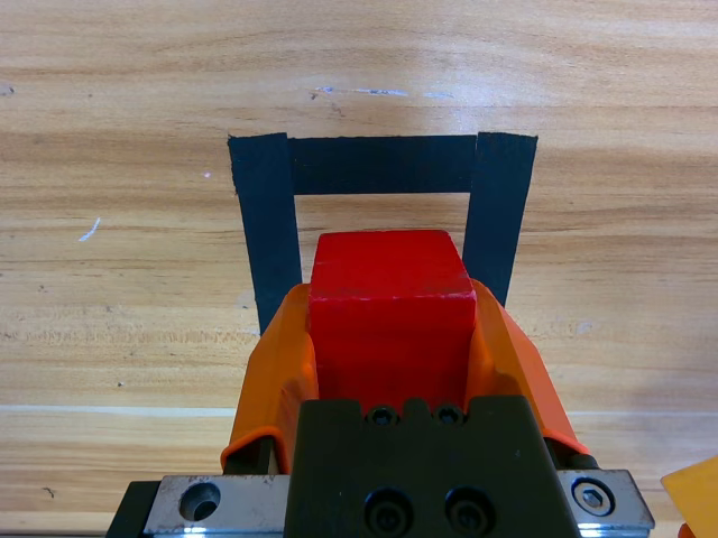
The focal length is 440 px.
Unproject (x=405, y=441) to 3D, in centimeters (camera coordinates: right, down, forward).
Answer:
(0.8, 2.8, 7.3)

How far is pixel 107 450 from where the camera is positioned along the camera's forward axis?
0.233 m

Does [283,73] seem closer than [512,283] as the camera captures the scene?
Yes

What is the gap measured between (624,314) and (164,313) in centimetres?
19.1

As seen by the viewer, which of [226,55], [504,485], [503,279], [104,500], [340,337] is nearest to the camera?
[504,485]

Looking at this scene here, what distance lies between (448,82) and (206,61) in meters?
0.075

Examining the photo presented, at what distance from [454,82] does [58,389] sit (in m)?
0.222

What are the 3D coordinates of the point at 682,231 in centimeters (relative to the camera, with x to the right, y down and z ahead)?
(11.9, -1.5, 16.0)

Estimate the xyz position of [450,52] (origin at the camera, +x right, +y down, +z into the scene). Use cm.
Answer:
(2.8, -6.7, 13.2)

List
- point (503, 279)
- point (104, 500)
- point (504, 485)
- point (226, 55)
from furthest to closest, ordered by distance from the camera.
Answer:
point (104, 500) → point (503, 279) → point (226, 55) → point (504, 485)

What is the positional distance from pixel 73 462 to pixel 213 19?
239mm

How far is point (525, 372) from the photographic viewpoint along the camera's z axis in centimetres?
9.8

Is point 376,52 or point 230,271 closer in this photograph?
point 376,52

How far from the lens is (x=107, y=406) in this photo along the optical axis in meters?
0.216

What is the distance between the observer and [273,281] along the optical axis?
17.6cm

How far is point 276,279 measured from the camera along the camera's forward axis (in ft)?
0.576

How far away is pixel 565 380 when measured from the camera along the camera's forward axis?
19.9cm

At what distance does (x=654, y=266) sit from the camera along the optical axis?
16.8 centimetres

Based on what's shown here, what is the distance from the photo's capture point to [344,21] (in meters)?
0.129

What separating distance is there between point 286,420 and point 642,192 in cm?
14.2

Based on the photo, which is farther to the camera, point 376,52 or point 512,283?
point 512,283

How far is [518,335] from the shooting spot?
112 mm

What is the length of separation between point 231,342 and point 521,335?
0.416ft
